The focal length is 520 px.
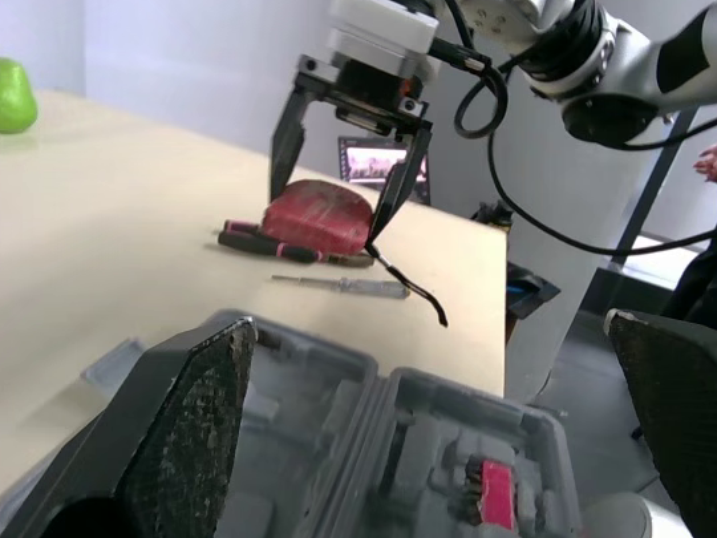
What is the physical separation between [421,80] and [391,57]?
0.039m

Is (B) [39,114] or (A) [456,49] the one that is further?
(B) [39,114]

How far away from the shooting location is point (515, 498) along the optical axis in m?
0.261

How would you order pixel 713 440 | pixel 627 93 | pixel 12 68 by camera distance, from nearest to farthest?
pixel 713 440 → pixel 627 93 → pixel 12 68

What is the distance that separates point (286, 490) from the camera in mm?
241

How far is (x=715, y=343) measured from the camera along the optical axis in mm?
71

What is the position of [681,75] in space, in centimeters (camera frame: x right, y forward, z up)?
(22.1, 34.3, 13.2)

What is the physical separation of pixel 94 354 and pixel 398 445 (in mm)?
192

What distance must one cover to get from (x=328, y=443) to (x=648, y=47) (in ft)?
1.154

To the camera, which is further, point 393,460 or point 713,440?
point 393,460

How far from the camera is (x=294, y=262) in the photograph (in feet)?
1.649

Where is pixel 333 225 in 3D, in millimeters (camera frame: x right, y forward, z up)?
(-14, 315, 26)

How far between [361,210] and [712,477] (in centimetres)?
27.8

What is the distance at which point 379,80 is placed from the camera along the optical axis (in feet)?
0.982

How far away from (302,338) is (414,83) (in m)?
0.181

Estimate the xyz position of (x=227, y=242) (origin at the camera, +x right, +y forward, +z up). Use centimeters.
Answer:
(-12.2, 50.1, 2.5)

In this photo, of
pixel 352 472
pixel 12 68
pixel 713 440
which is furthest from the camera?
pixel 12 68

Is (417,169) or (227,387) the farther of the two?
(417,169)

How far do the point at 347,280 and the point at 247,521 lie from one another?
0.281m

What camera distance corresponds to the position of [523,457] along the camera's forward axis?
0.295 metres

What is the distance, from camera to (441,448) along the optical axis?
0.953 ft

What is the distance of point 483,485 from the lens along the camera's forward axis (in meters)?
0.263

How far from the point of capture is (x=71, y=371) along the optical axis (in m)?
0.306
